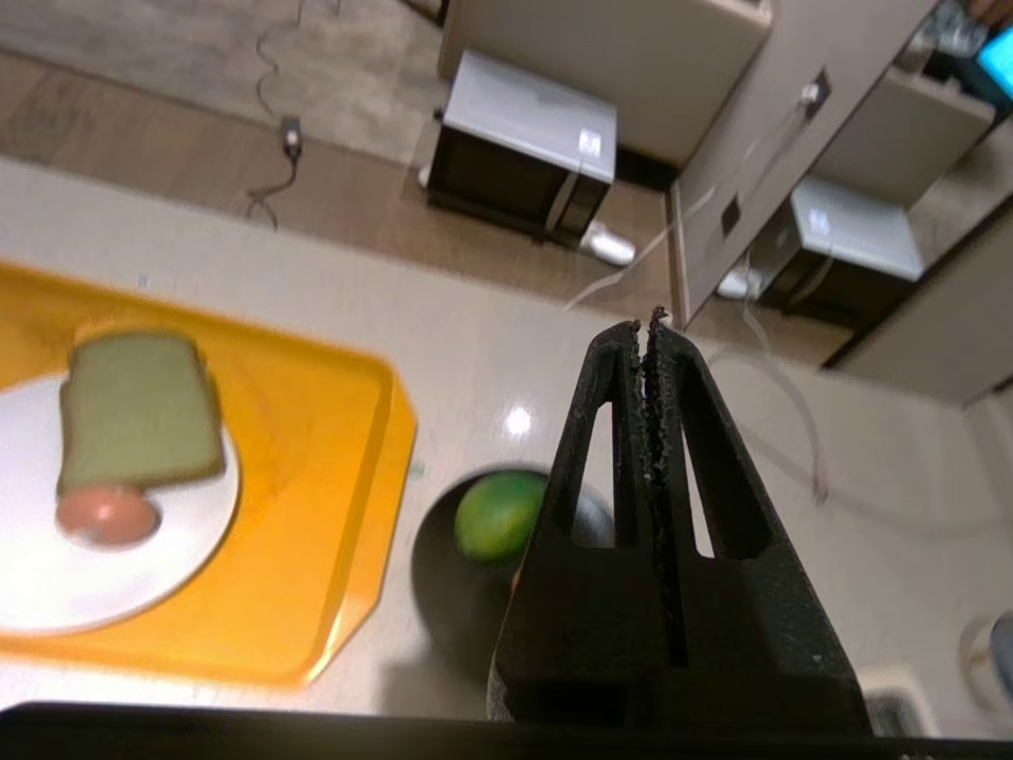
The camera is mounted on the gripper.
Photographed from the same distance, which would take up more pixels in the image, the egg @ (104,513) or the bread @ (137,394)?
the bread
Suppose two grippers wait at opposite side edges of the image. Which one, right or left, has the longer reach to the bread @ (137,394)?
right
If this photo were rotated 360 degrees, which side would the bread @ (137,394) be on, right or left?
left
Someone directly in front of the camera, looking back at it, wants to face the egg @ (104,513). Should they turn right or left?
right
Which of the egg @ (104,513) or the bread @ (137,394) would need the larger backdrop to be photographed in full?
the bread
